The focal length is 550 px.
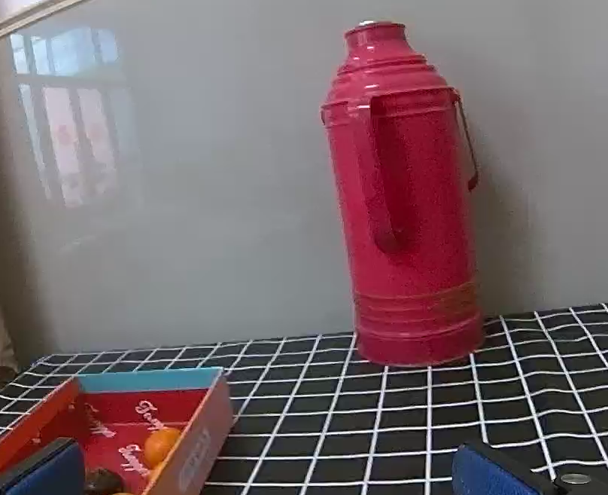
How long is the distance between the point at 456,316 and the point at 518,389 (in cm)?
11.7

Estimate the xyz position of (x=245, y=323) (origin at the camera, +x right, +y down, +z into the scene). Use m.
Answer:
(-0.081, 0.105, 0.775)

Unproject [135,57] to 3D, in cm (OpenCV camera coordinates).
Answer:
(-23.3, -27.3, 74.2)

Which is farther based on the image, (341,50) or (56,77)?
(56,77)

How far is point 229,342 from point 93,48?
47.8 cm

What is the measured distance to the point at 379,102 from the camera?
0.54 m

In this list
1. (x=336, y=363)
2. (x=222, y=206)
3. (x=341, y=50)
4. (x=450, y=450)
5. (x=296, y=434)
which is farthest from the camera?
(x=222, y=206)

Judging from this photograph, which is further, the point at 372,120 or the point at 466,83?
the point at 466,83

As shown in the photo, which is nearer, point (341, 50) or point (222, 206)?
point (341, 50)

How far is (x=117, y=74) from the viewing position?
2.468ft

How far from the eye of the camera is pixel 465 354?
0.59 metres

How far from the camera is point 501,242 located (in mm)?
689

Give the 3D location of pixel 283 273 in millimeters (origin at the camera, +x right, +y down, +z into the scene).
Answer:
(-28, 34, 753)

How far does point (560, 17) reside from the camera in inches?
24.58

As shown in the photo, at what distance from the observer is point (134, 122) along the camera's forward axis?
75.8 cm

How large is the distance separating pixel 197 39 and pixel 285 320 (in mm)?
403

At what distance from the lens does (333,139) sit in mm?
598

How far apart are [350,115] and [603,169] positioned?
1.173ft

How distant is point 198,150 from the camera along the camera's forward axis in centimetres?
74.7

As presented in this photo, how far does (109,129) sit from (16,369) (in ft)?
1.36

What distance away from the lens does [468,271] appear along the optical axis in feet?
1.95

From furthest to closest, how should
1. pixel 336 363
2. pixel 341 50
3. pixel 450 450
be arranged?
1. pixel 341 50
2. pixel 336 363
3. pixel 450 450

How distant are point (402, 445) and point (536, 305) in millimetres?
350
